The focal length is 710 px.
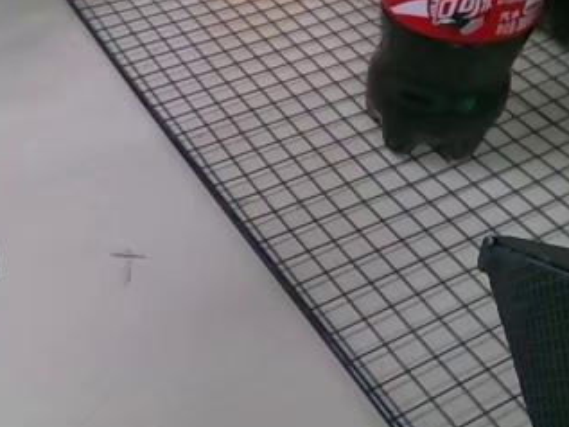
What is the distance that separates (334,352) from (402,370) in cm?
2.4

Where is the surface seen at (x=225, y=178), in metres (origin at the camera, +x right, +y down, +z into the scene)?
(-0.027, -0.016, 0.315)

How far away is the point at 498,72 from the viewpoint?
0.31 metres

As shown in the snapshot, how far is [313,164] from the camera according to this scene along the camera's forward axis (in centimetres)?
32.7

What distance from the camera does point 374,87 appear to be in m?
0.32

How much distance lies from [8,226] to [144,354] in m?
0.09

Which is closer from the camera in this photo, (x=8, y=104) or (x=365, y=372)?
(x=365, y=372)

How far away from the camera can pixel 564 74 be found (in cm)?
38.6

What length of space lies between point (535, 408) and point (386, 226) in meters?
0.21

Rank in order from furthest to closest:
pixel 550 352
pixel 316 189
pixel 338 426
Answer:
pixel 316 189, pixel 338 426, pixel 550 352

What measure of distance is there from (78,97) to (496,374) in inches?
8.95

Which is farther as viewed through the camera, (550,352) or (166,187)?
(166,187)

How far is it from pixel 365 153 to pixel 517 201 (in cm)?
6.8

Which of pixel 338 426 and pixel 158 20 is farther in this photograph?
pixel 158 20

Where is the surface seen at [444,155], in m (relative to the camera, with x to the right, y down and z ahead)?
(0.072, -0.027, 0.338)

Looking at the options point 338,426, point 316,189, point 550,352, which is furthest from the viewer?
point 316,189

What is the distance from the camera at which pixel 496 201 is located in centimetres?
32.0

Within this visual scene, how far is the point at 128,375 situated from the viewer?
0.800 feet

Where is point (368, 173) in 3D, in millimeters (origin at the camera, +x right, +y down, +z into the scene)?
(37, -18, 327)

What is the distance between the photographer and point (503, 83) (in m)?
0.32

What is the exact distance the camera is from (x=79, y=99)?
34.5 cm

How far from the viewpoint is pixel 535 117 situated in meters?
0.36
